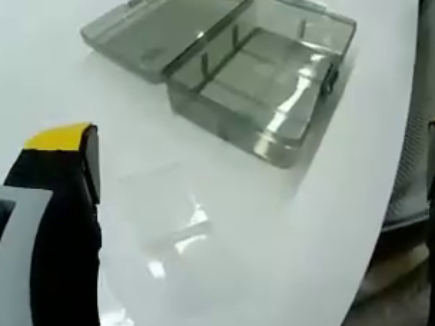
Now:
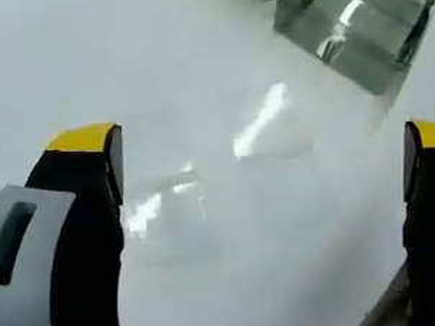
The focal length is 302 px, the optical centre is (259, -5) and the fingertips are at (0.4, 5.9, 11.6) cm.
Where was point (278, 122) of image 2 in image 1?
[178, 204]
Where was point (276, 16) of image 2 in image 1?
[171, 98]
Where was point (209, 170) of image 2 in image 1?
[116, 254]
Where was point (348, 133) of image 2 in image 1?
[254, 212]
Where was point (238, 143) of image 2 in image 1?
[140, 226]
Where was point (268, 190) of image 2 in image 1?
[174, 271]
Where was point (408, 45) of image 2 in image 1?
[318, 108]
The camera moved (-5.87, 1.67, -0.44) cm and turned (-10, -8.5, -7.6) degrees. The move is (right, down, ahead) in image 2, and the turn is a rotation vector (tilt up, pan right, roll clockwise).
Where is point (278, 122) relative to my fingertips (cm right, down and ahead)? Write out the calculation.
In image 1: (178, 204)
Lens distortion: too large to triangulate
Estimated depth ≈ 19.9 cm
Right of the camera ≈ 1.3 cm
Down from the camera ≈ 8.9 cm
From the fingertips = (right, down, depth) - fingertips = (1.3, 8.9, 19.9) - (0.4, 5.9, 11.6) = (0.9, 3.0, 8.3) cm
Would the fingertips close on that exact spot? no
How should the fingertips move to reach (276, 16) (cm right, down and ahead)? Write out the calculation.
In image 1: (171, 98)
Lens distortion: too large to triangulate
Estimated depth ≈ 25.3 cm
Right of the camera = (x - centre x) × depth / focal length = (276 - 259) × 25.3 / 302 = 1.4 cm
Down from the camera = (y - centre y) × depth / focal length = (16 - (-5)) × 25.3 / 302 = 1.8 cm
From the fingertips = (right, down, depth) - fingertips = (1.4, 1.8, 25.3) - (0.4, 5.9, 11.6) = (1.0, -4.1, 13.7) cm
Would the fingertips close on that exact spot? no
